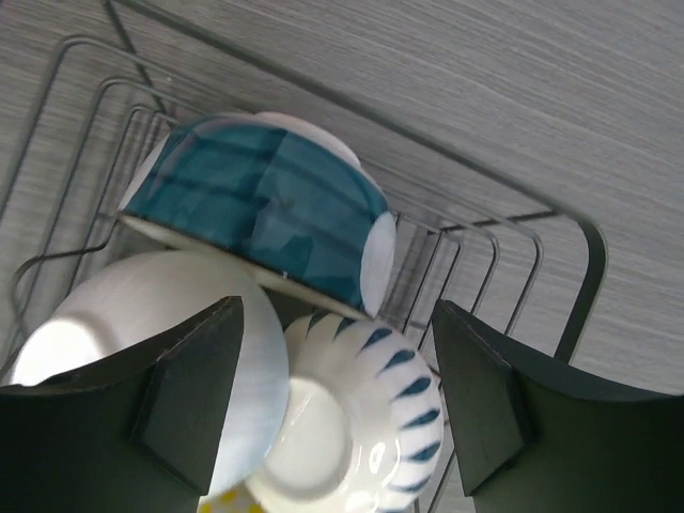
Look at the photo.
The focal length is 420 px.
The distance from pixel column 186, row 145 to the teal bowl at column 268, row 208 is 41 mm.
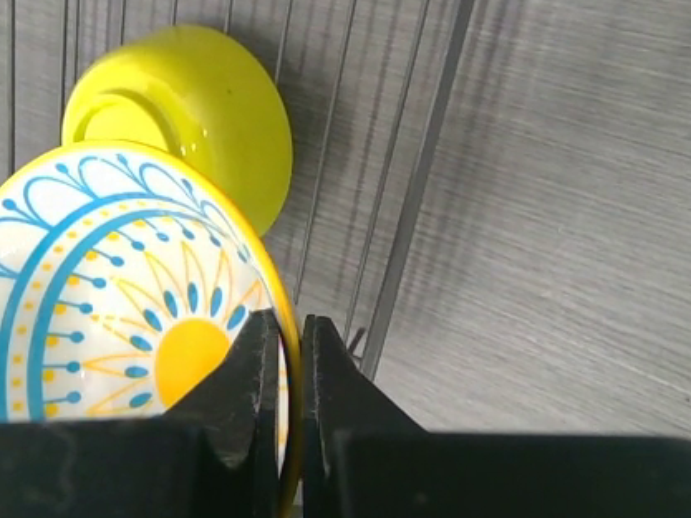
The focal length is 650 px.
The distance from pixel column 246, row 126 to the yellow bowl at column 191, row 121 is 24 mm.
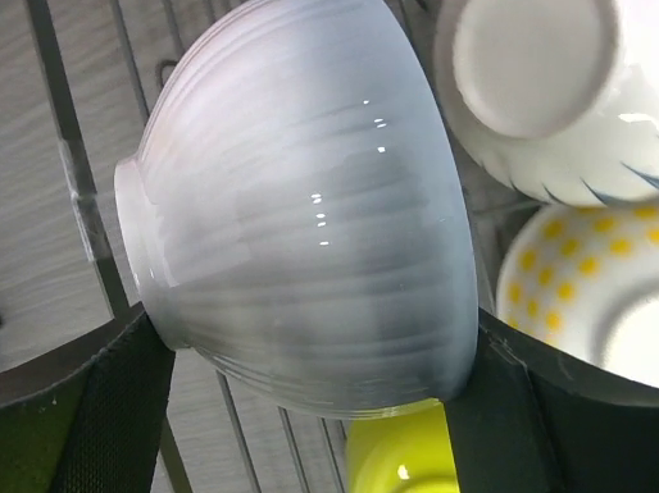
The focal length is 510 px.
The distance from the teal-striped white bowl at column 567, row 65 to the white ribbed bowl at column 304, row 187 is 94 mm.
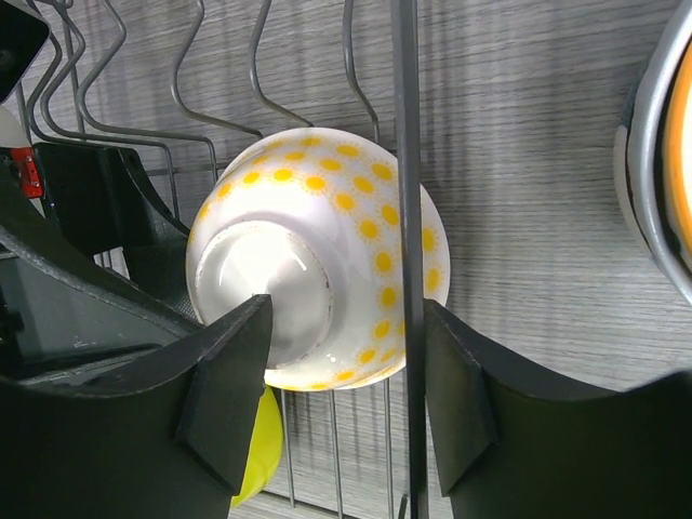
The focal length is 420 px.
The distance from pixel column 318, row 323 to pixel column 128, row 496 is 79 mm.
